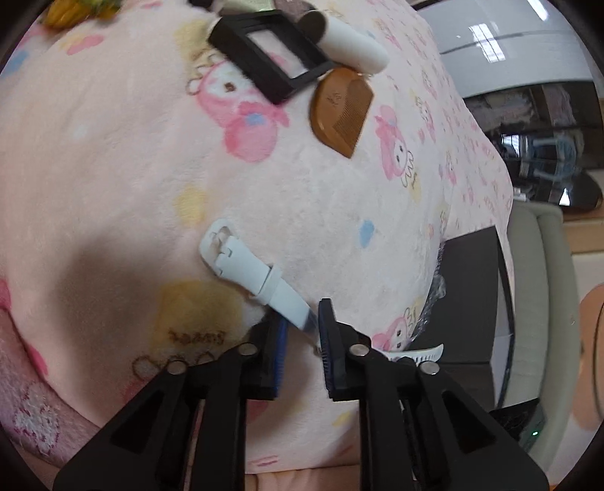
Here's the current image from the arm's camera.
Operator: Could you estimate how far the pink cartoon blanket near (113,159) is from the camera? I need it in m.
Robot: Roughly 0.060m
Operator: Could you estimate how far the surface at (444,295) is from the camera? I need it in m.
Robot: Roughly 0.248m
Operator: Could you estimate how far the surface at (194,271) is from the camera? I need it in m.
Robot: Roughly 0.084m
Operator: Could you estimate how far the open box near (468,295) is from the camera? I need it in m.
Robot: Roughly 0.217m
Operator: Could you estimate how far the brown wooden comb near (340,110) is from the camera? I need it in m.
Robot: Roughly 0.148m
